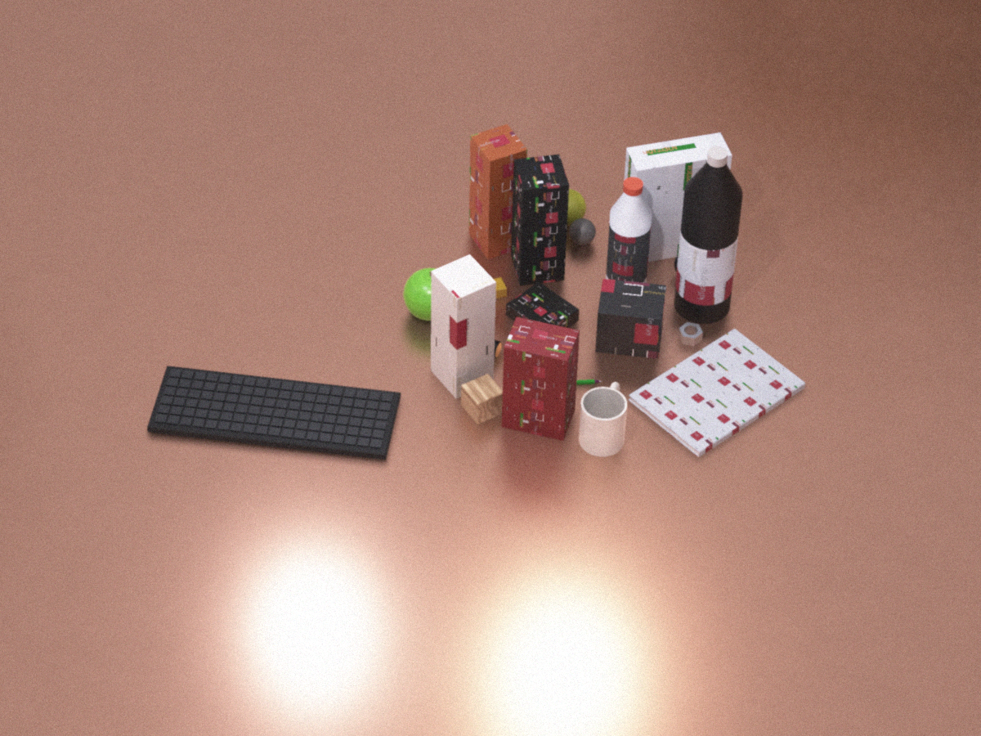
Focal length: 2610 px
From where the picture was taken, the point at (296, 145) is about 4.33 m away.
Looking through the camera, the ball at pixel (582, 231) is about 4.14 m away.
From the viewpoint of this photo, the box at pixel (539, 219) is 4.01 m away.
